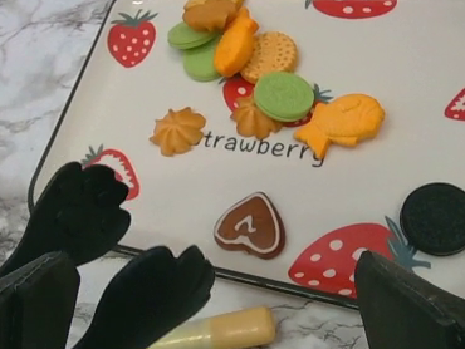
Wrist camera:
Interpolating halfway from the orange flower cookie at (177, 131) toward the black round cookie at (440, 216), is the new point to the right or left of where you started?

right

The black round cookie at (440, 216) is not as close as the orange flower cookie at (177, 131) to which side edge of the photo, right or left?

left

